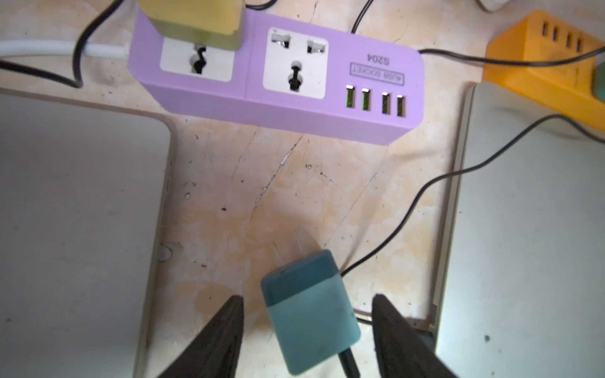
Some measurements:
Distance from the claw tips to the power strip at x=282, y=108 is estimated at 9.2 cm.
